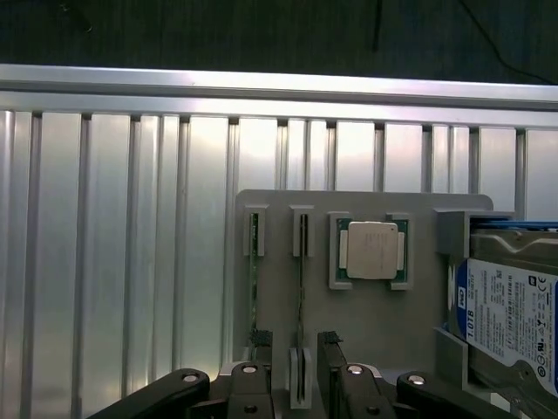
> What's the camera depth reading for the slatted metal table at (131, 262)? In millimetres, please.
Approximately 276 millimetres
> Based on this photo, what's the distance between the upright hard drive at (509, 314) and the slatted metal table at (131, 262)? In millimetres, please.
Approximately 266 millimetres
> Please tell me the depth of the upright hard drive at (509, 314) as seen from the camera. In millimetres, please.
Approximately 199 millimetres
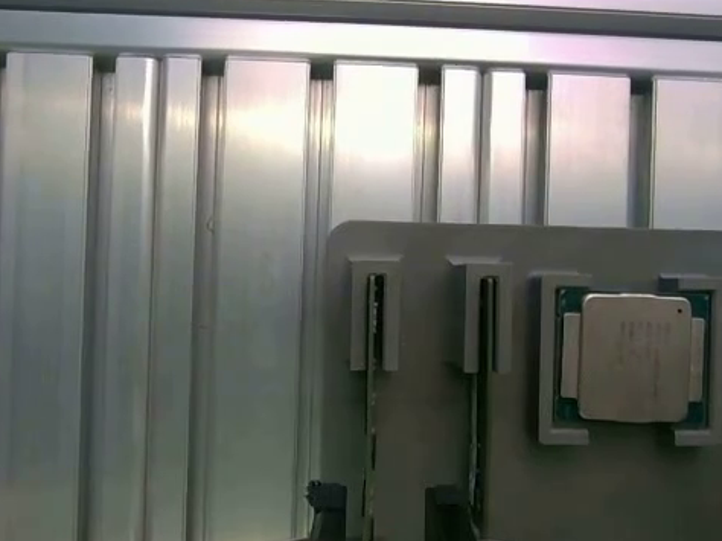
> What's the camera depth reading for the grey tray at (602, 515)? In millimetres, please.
Approximately 212 millimetres
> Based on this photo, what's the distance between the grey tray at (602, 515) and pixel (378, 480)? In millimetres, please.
Approximately 81 millimetres
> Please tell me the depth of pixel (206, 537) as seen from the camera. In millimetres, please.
Approximately 216 millimetres
